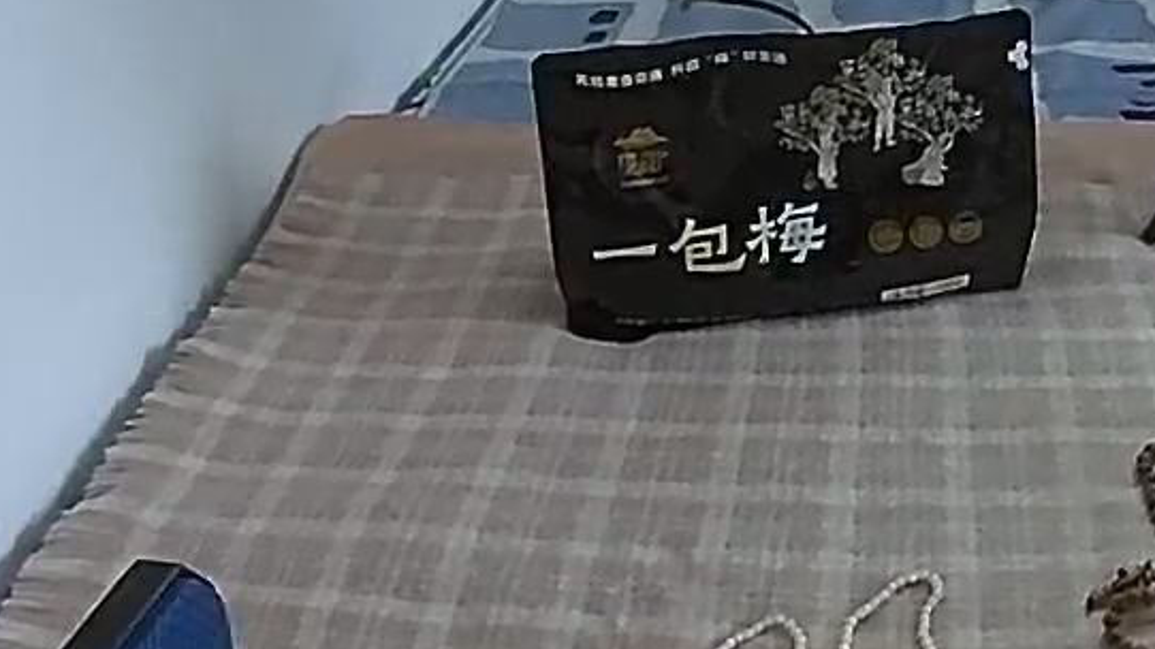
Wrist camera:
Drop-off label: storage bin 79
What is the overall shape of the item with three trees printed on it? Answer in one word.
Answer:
Rectangular
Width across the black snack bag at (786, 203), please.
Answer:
141 millimetres.
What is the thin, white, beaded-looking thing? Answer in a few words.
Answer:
A string of small beads
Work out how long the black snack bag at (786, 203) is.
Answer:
238 millimetres.
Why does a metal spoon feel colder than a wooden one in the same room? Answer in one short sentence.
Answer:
Metal carries heat away from your hand faster than wood does.
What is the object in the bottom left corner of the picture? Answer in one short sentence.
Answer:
It is a blue object with a black edge, only partly in view.
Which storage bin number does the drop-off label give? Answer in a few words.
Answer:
Storage bin 79
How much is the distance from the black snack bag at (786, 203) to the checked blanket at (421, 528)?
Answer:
232 millimetres.
